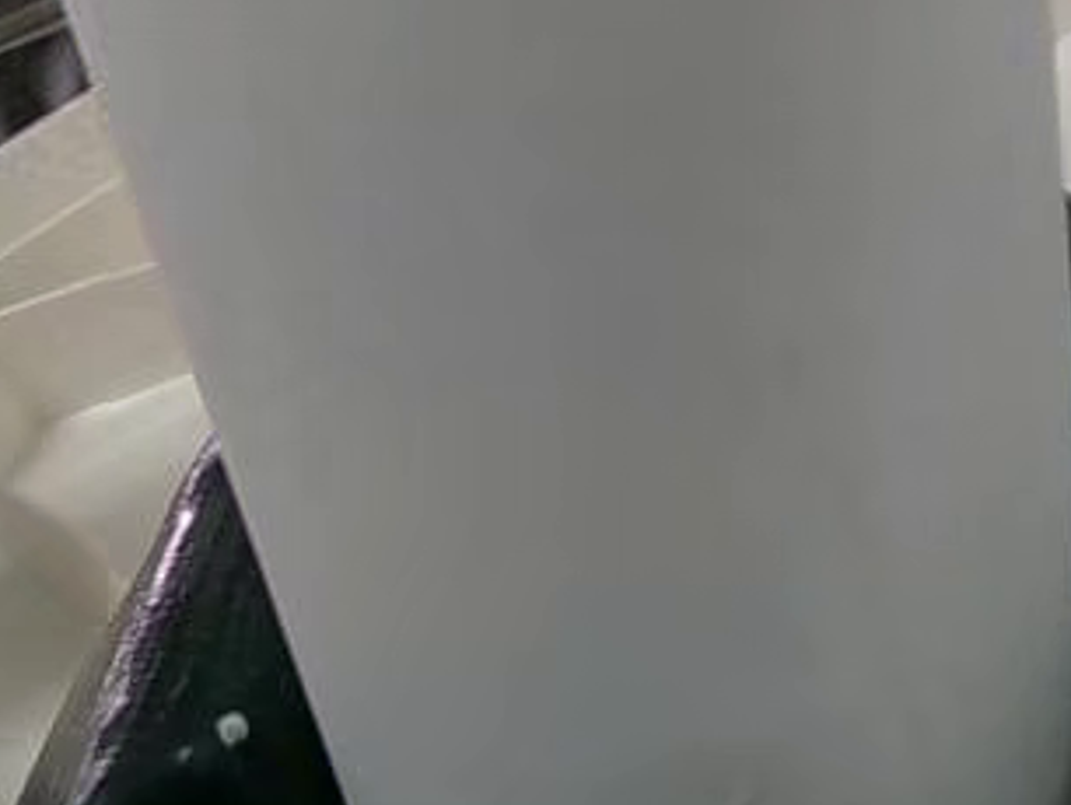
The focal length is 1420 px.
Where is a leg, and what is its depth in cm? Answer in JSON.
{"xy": [558, 166], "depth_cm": 5.2}
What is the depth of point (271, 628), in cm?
6.1
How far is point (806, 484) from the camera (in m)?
0.05
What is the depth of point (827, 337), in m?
0.05
